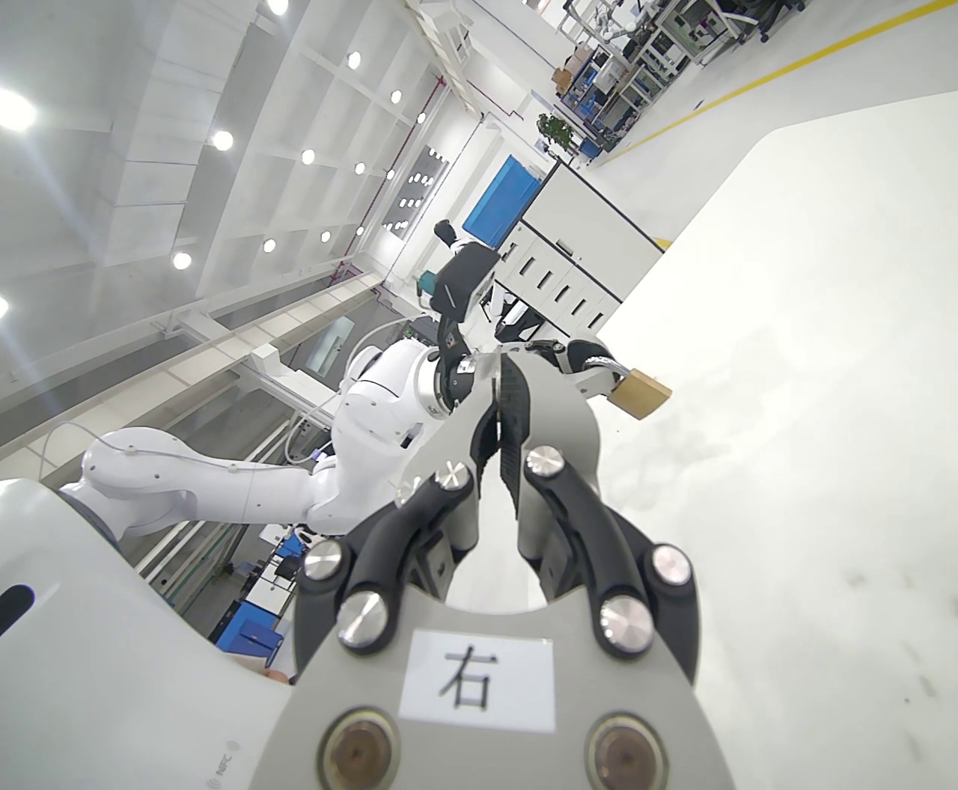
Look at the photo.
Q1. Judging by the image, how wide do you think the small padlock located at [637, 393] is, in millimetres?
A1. 36 mm

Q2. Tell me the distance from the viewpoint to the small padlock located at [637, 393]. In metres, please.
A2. 0.274 m

